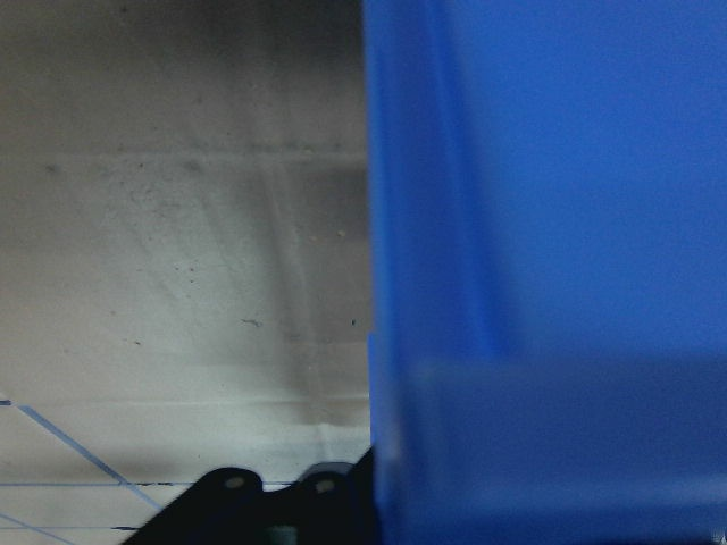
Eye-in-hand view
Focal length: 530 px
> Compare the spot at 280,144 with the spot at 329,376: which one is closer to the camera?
spot at 280,144
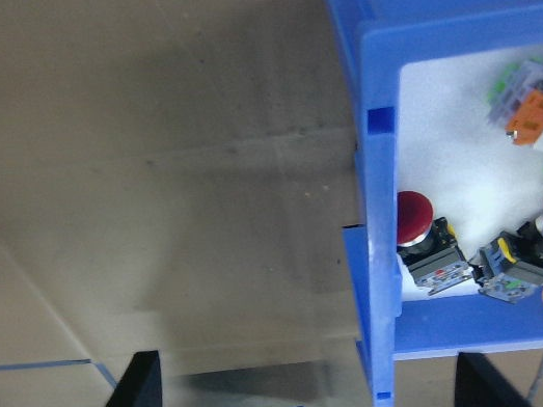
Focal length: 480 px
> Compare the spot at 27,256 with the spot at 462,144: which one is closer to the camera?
spot at 462,144
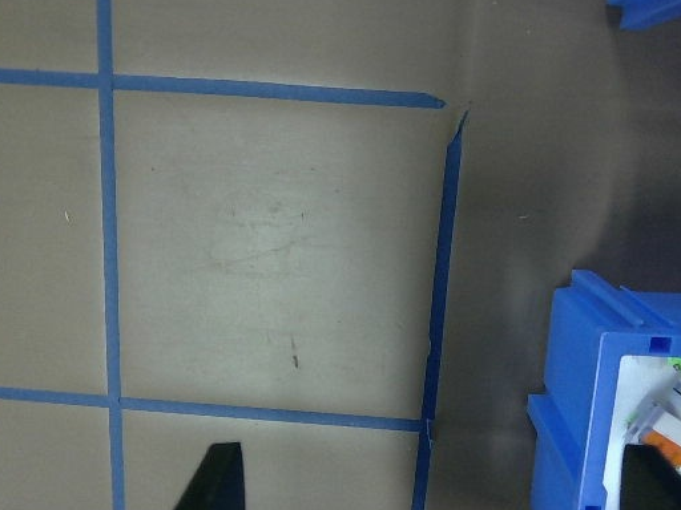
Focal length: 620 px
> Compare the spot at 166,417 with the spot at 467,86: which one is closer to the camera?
spot at 467,86
